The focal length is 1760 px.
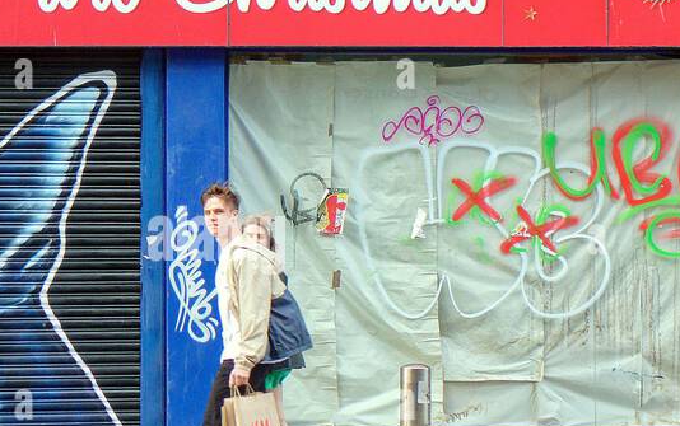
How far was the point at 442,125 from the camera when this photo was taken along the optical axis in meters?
12.7

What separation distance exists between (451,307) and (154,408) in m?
2.28

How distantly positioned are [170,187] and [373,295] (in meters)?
1.68

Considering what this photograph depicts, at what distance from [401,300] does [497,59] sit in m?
1.86

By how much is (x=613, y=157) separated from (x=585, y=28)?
1.02 m

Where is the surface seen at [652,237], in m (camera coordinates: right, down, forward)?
(2.27, 0.18, 12.98)

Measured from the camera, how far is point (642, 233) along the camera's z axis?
1296cm

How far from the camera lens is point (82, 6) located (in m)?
12.0

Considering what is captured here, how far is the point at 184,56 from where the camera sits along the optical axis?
1222 centimetres

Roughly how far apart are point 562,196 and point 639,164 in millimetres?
620

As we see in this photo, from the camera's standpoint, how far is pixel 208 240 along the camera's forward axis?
40.0ft

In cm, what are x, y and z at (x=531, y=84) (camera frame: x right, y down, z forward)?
(137, -92, 1283)

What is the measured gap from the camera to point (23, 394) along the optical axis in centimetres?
1203

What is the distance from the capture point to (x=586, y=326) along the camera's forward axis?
12914 mm

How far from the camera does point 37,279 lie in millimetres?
12109

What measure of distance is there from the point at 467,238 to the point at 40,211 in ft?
10.1

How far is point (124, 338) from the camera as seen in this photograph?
1219cm

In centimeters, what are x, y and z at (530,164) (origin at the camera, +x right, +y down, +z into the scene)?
(137, -35, 1286)
